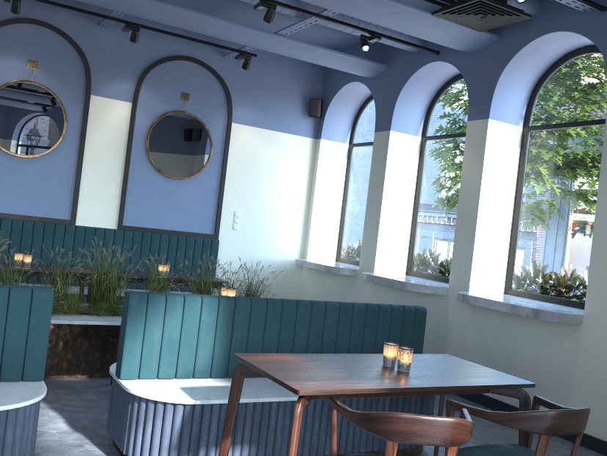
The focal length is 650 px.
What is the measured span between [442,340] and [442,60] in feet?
9.68

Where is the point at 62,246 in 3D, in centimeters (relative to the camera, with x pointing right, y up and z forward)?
(-276, -21, 753)

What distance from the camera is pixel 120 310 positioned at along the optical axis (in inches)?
226

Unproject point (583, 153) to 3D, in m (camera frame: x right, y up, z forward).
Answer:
(2.54, 0.68, 5.87)

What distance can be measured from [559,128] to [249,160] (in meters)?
4.05

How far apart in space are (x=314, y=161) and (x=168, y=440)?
19.9 ft

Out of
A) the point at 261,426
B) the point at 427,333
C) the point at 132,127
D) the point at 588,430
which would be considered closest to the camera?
the point at 261,426

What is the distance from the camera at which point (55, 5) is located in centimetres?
693

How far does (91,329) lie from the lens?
539cm

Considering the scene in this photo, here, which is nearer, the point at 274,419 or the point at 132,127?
the point at 274,419

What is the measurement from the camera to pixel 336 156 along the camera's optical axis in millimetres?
9206

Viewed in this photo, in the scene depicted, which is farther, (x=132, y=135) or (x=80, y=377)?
(x=132, y=135)

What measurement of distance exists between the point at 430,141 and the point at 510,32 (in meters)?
1.90

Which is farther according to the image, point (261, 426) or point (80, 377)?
point (80, 377)

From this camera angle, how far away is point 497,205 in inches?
251

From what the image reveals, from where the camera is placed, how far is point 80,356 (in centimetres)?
536

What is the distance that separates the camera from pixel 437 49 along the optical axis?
23.1ft

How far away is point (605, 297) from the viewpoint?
16.3ft

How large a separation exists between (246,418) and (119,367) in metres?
0.79

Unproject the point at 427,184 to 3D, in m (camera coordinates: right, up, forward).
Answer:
(1.47, 0.52, 7.74)

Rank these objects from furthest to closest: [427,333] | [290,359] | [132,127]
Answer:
[132,127] > [427,333] > [290,359]

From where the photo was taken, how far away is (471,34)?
6.13m

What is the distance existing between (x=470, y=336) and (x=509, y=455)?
3.22 meters
